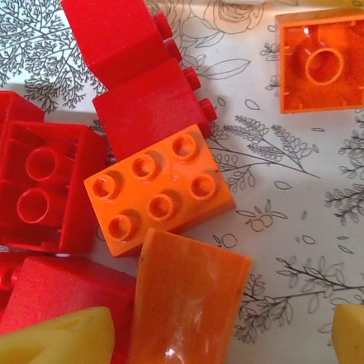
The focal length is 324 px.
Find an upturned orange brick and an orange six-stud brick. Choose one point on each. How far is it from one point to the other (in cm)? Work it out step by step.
Upturned orange brick: at (324, 59), depth ≈ 11.6 cm
Orange six-stud brick: at (159, 190), depth ≈ 11.4 cm
Gap in the image plane ≈ 7.6 cm
Depth gap = 11.6 - 11.4 = 0.2 cm
Distance = √(gap in the image plane² + depth gap²) = √(7.6² + 0.2²) = 7.6 cm
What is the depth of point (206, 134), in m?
0.13
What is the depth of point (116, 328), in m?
0.10
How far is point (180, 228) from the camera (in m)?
0.12
